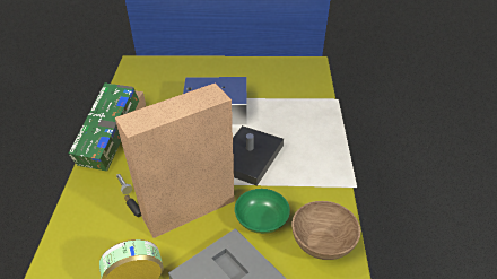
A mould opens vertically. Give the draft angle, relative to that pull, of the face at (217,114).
0°.
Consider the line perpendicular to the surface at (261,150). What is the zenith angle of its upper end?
0°.
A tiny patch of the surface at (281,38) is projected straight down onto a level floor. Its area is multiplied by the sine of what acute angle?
0°.
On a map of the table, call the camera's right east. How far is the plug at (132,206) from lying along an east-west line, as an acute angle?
52°.
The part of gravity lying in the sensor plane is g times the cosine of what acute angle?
41°.
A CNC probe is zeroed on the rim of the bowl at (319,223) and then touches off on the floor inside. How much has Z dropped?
4.3 cm.
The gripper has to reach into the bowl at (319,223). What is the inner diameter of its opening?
9.5 cm.
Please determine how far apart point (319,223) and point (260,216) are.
9.6 cm.
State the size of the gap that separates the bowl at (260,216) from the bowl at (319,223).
1.4 cm.
